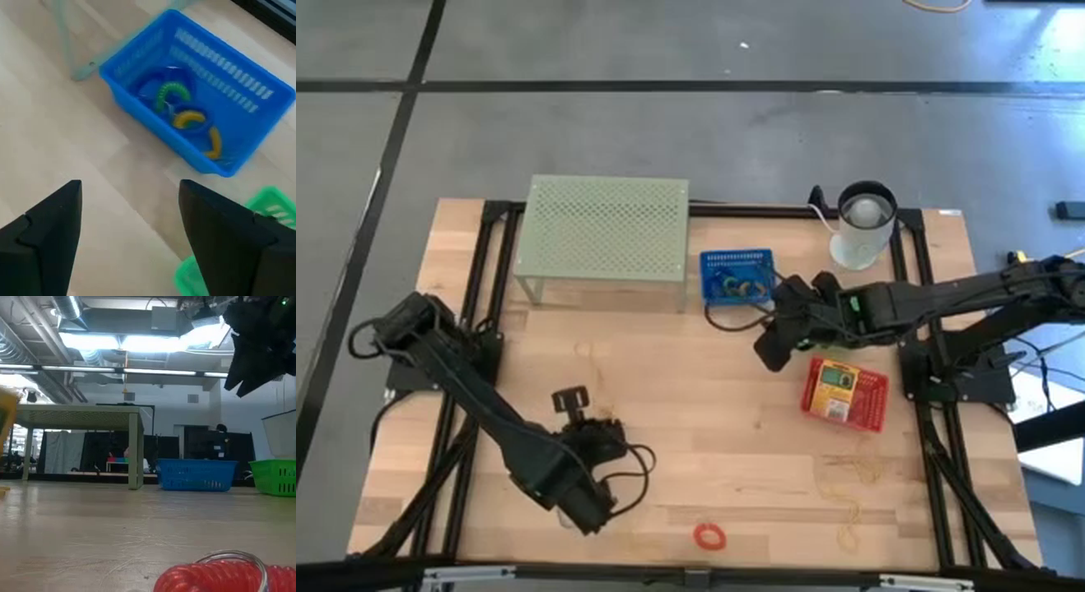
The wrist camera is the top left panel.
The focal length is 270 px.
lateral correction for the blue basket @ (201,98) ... Right
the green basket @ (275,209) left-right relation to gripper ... Right
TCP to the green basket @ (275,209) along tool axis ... 9.5 cm
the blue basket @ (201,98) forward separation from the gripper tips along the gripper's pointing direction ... 20.9 cm
